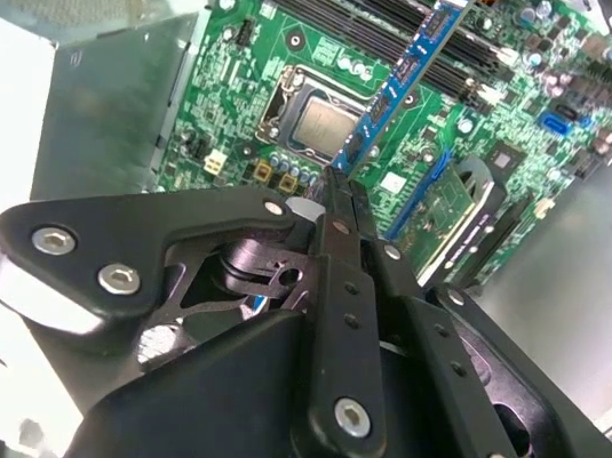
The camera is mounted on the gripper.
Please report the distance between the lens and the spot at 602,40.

0.244m

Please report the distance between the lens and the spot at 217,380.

0.069m

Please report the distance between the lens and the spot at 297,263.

0.118m

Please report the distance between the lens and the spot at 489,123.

0.274m

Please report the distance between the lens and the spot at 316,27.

0.257m

